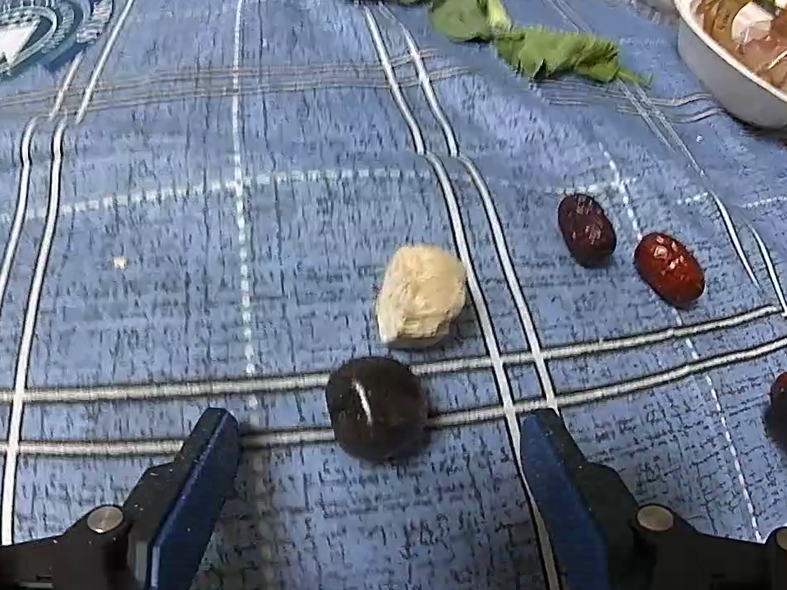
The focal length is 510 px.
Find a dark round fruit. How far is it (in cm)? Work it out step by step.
Pixel: (372, 395)
Edges: (365, 357), (390, 459)
Apparent size = √((390 - 365)² + (459 - 357)²) = 105 px
Real size ≈ 2.6 cm
Depth = focal length · real size / apparent size = 510 · 2.6 / 105 = 12.6 cm
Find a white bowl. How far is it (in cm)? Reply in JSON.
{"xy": [751, 99], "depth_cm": 25.6}
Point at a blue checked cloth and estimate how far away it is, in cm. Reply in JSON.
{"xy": [167, 161], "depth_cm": 17.0}
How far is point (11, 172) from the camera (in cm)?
15.6
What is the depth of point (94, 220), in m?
0.15
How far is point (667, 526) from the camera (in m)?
0.07
